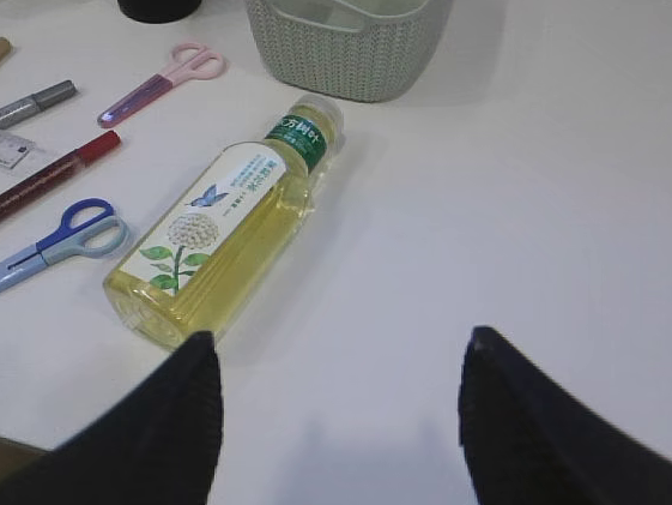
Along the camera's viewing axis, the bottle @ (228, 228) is 339 mm out.
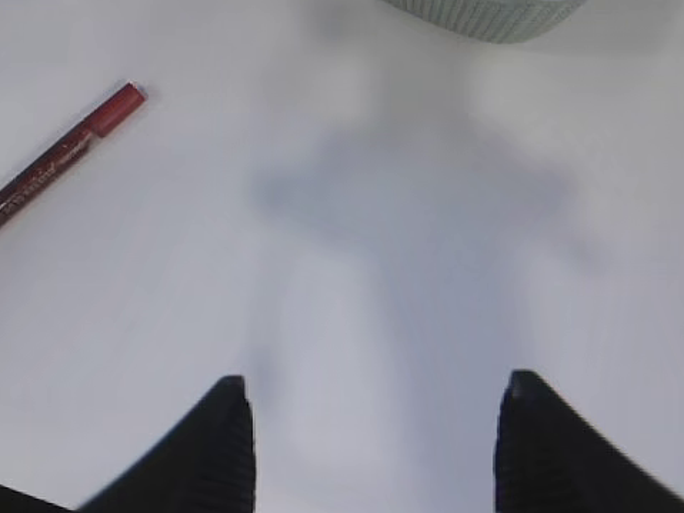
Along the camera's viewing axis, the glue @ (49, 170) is 387 mm out.
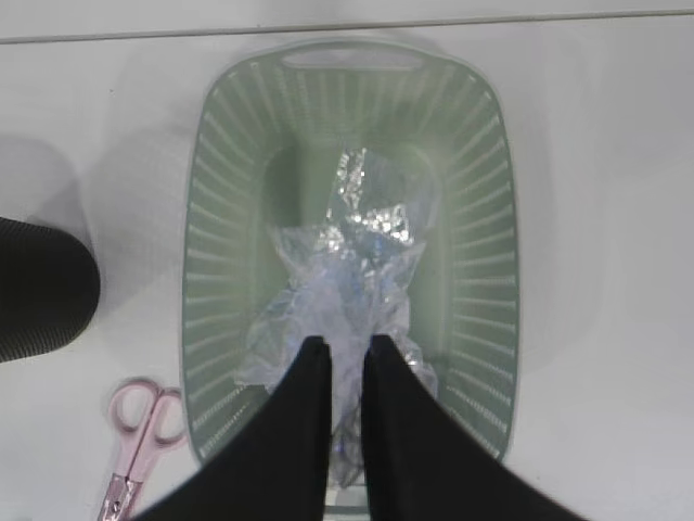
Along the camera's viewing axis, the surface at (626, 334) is 333 mm out.
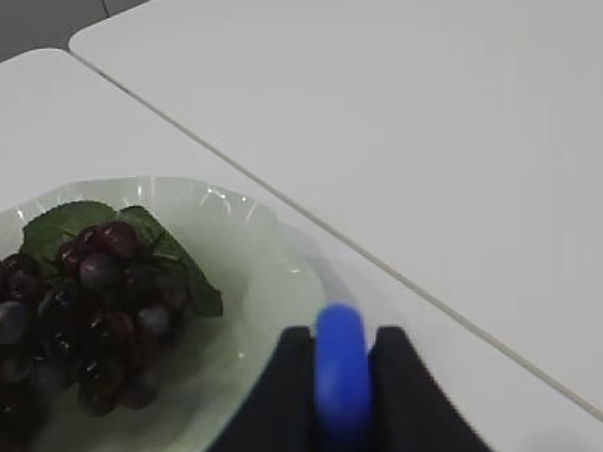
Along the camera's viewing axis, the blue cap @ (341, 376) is 98 mm out.
